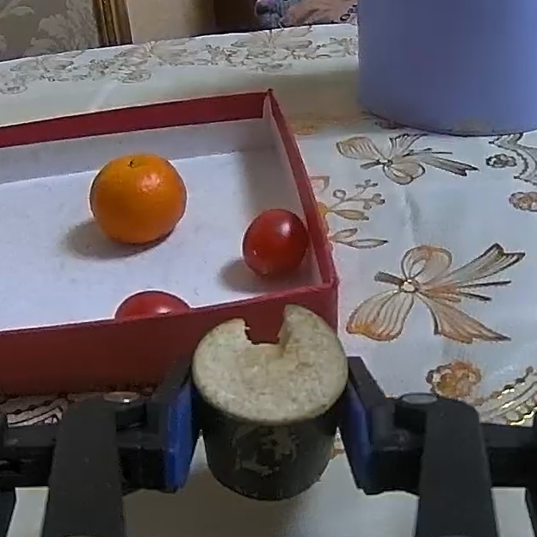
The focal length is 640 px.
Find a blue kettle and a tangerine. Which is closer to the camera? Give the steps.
Blue kettle: pixel (476, 11), depth ≈ 34.8 cm
Tangerine: pixel (137, 198), depth ≈ 27.1 cm
Depths: 27.1 < 34.8
Answer: tangerine
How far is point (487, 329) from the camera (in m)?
0.215
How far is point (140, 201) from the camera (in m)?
0.271
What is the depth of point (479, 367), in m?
0.199
